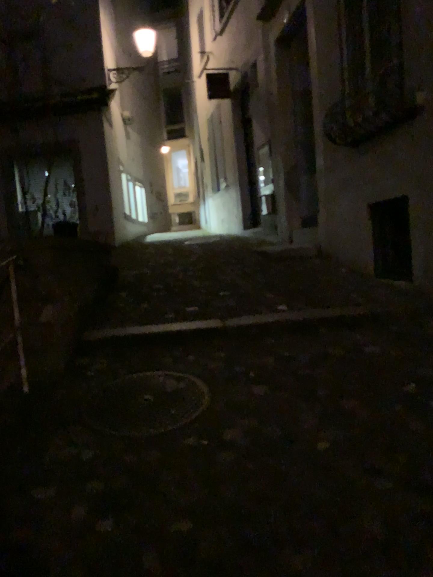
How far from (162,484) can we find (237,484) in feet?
0.99

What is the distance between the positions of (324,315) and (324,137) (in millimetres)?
2102

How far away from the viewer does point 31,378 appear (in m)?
2.78

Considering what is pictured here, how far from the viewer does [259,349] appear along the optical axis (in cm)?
318

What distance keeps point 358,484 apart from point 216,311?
219cm

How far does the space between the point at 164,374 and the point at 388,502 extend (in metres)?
1.50

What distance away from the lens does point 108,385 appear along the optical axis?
2.79m

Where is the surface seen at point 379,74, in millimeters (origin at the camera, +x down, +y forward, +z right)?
(-1678, 3799, 1318)

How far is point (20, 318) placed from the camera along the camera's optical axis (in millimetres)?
2859

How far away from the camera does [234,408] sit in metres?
2.47

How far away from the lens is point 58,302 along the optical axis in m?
2.98

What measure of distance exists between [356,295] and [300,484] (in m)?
2.49

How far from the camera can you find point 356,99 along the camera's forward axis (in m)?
3.92

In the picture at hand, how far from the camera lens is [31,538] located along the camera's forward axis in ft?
5.44

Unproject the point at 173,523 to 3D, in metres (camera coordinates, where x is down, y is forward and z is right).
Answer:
(0.87, 1.70, -0.15)

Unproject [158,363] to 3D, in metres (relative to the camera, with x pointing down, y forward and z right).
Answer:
(0.52, 3.05, -0.37)

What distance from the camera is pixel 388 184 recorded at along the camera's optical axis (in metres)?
4.26
